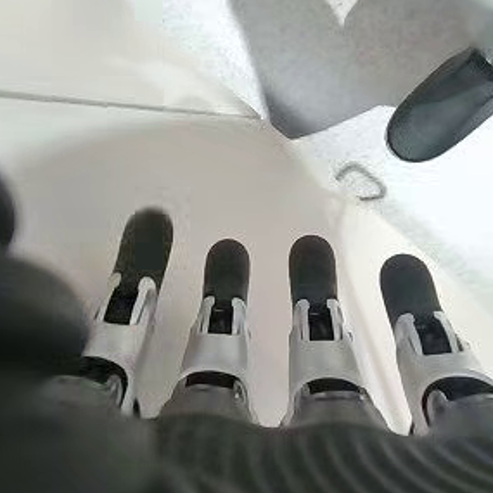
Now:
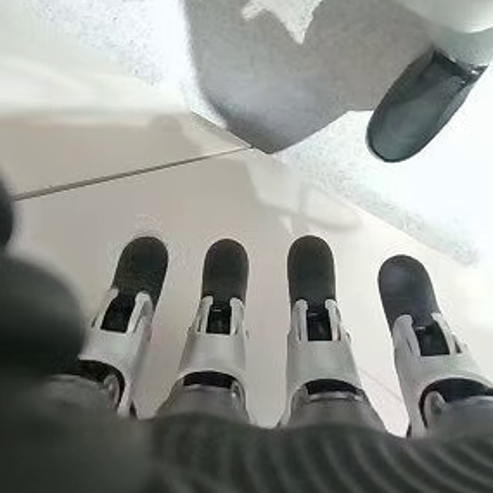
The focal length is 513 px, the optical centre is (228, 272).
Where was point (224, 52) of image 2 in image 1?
[256, 17]
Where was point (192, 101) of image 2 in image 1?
[219, 66]
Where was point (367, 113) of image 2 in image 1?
[392, 105]
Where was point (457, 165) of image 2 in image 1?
[477, 176]
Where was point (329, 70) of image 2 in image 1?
[361, 53]
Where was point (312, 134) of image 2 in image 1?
[331, 118]
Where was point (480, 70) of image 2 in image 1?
out of view
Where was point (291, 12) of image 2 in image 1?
out of view
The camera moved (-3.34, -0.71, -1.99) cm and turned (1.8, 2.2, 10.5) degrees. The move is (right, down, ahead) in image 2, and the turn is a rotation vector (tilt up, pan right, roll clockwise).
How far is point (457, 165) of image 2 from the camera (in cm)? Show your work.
Match in image 1: (477, 176)
Lens distortion: small
Without the rotation = (477, 176) rotated by (-1.8, -2.2, -10.5) degrees = (432, 153)
Shift in x = 432 - 457 = -25 px
Pixels from centre = 432 - 228 = 204 px
Depth = (focal length * move right - pixels from centre * move ahead) / shift = (513 * (-3.34) - 204 * (-1.99)) / (-25) = (-1713.42 - (-405.96)) / (-25) = -1307.46 / (-25) = 52.3 cm
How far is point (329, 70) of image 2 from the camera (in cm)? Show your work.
Match in image 1: (361, 53)
Lens distortion: small
Without the rotation = (361, 53) rotated by (-1.8, -2.2, -10.5) degrees = (299, 55)
Shift in x = 299 - 329 = -30 px
Pixels from centre = 299 - 228 = 71 px
Depth = (focal length * move right - pixels from centre * move ahead) / shift = (513 * (-3.34) - 71 * (-1.99)) / (-30) = (-1713.42 - (-141.29)) / (-30) = -1572.13 / (-30) = 52.4 cm
